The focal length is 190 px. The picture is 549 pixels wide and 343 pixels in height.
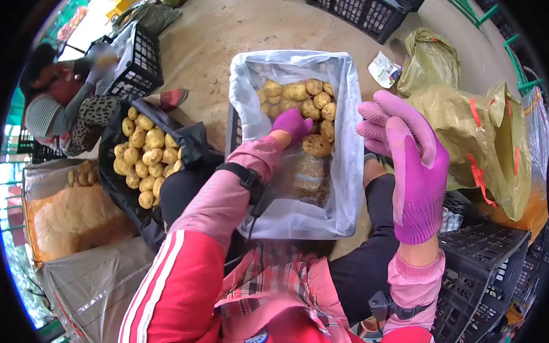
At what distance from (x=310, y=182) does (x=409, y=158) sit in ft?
1.83

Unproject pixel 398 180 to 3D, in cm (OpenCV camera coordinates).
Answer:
(10.4, 0.6, 13.0)

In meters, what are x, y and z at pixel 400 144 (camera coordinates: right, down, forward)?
(0.100, -0.024, 0.122)

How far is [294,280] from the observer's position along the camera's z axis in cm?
38.1

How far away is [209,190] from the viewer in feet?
0.88

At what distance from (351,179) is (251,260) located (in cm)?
31.4

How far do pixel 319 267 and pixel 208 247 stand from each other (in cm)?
29.3

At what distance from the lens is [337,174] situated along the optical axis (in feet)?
1.75

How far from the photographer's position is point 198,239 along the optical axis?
0.20 metres

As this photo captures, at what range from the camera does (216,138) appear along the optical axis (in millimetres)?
742

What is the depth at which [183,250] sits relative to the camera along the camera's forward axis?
18.2 cm

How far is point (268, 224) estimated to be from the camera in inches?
17.76

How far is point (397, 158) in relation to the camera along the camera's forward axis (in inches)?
5.01

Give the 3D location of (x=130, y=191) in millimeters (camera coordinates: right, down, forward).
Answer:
(-549, 62, 541)

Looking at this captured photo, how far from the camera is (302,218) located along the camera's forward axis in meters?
0.47

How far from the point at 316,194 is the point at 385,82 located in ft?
1.96

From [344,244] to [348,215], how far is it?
31.1cm

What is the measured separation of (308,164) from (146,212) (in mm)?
620
